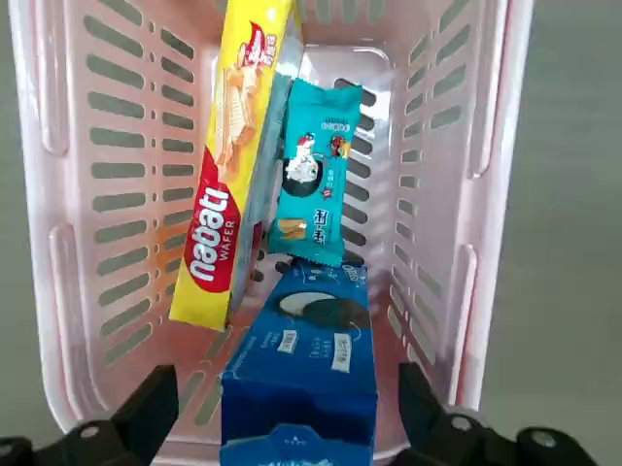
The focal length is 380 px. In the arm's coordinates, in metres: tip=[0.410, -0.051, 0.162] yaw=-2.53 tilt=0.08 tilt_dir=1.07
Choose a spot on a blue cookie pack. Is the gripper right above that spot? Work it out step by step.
Blue cookie pack: pixel (301, 374)
Spot straight below the gripper: (291, 366)
Error right in the image ≈ 0.006 m
Error up in the image ≈ 0.004 m
Image right, in the arm's axes = (cos(yaw), sin(yaw)) = (cos(-2.53), sin(-2.53)) = (-0.819, -0.574)
Image up, in the arm's axes = (-sin(yaw), cos(yaw)) = (0.574, -0.819)
Move = error right · image right + error up · image up = 0.006 · (-0.819, -0.574) + 0.004 · (0.574, -0.819) = (-0.003, -0.007) m
Goal = tip + move = (0.410, -0.051) + (-0.003, -0.007) = (0.407, -0.058) m
Length of the move = √((-0.003)² + (-0.007)²) = 0.008 m
Lined up (within 0.02 m)? 0.008 < 0.02, so yes
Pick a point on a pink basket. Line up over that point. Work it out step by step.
Pink basket: pixel (44, 194)
Spot straight below the gripper: (291, 366)
Error right in the image ≈ -0.107 m
Error up in the image ≈ 0.071 m
Image right, in the arm's axes = (cos(yaw), sin(yaw)) = (cos(-2.53), sin(-2.53)) = (-0.819, -0.574)
Image up, in the arm's axes = (-sin(yaw), cos(yaw)) = (0.574, -0.819)
Move = error right · image right + error up · image up = -0.107 · (-0.819, -0.574) + 0.071 · (0.574, -0.819) = (0.128, 0.003) m
Goal = tip + move = (0.410, -0.051) + (0.128, 0.003) = (0.538, -0.048) m
Length of the move = √(0.128² + 0.003²) = 0.128 m
Lined up to begin with (within 0.02 m)? 0.128 ≥ 0.02, so no
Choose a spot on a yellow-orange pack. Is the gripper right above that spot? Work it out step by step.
Yellow-orange pack: pixel (228, 184)
Spot straight below the gripper: (291, 366)
Error right in the image ≈ -0.041 m
Error up in the image ≈ 0.074 m
Image right, in the arm's axes = (cos(yaw), sin(yaw)) = (cos(-2.53), sin(-2.53)) = (-0.819, -0.574)
Image up, in the arm's axes = (-sin(yaw), cos(yaw)) = (0.574, -0.819)
Move = error right · image right + error up · image up = -0.041 · (-0.819, -0.574) + 0.074 · (0.574, -0.819) = (0.076, -0.037) m
Goal = tip + move = (0.410, -0.051) + (0.076, -0.037) = (0.486, -0.088) m
Length of the move = √(0.076² + (-0.037)²) = 0.085 m
Lined up (within 0.02 m)? 0.085 ≥ 0.02, so no
